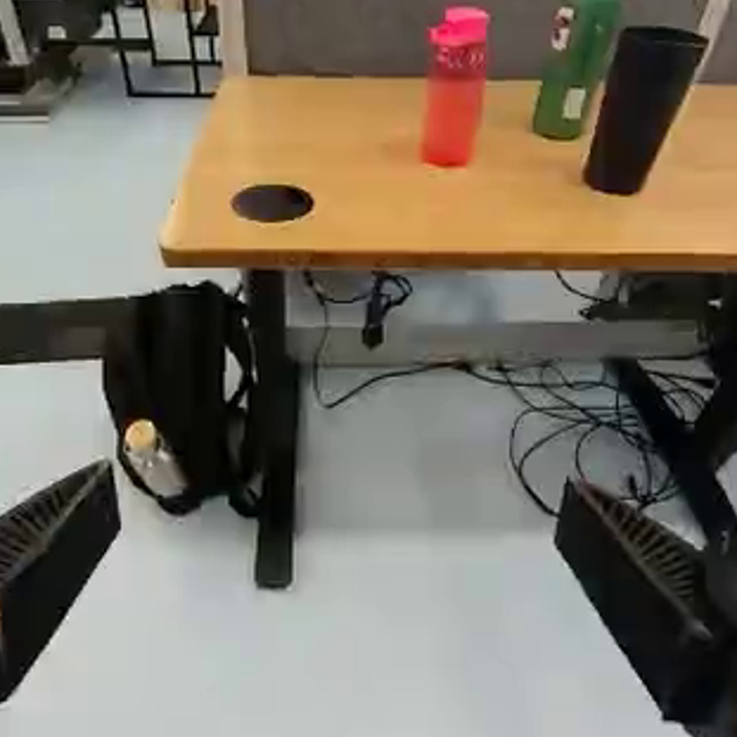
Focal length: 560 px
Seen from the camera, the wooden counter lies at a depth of sixty-two centimetres.
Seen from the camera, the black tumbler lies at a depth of sixty-one centimetres.
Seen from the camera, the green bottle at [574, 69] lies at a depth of seventy-five centimetres.
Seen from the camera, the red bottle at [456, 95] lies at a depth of sixty-eight centimetres.
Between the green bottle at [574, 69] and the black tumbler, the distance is eighteen centimetres.
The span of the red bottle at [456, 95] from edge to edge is seven centimetres.
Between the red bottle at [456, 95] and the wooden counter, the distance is nineteen centimetres.
